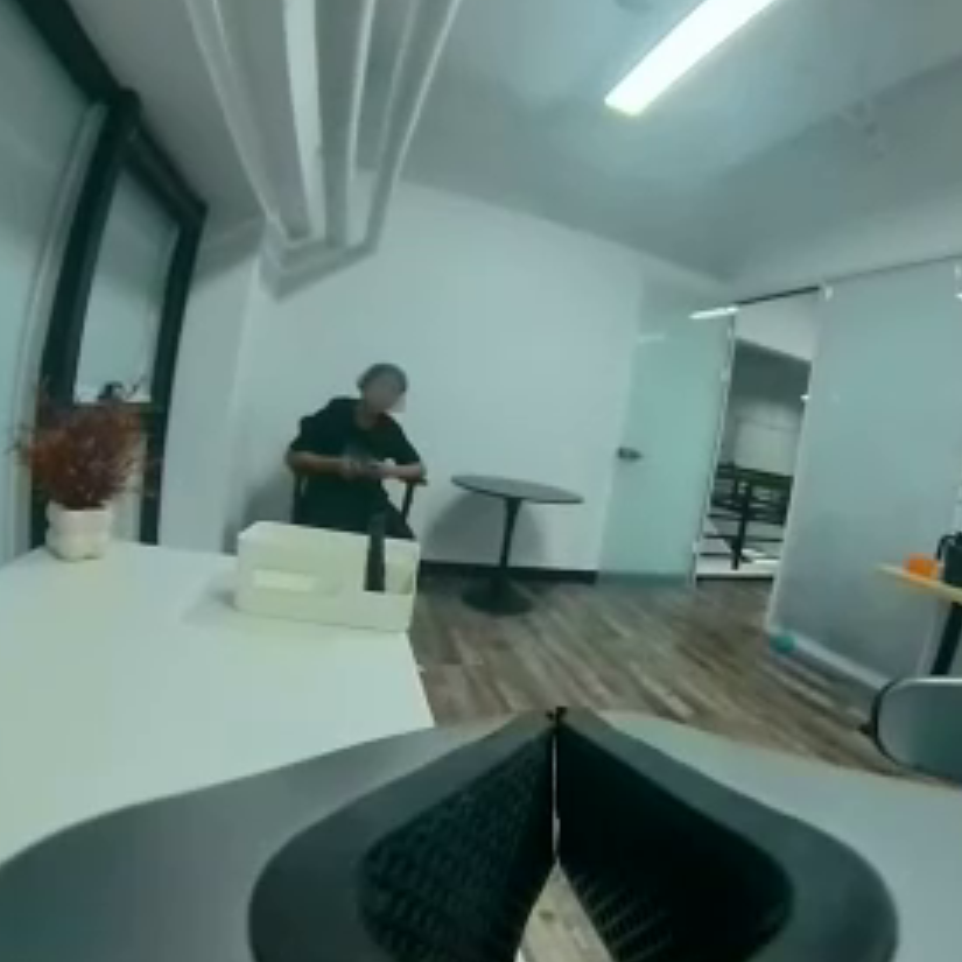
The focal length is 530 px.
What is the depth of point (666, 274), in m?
3.975
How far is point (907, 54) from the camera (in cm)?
220.1
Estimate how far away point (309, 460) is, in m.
2.286
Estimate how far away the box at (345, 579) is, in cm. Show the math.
Real size ≈ 25.7 cm
Edge pixels: (234, 565), (415, 589)
Apparent size = sqrt((415 - 234)^2 + (589 - 565)^2) = 183 px
Distance = focal length * real size / apparent size = 530 * 25.7 / 183 = 74.4 cm
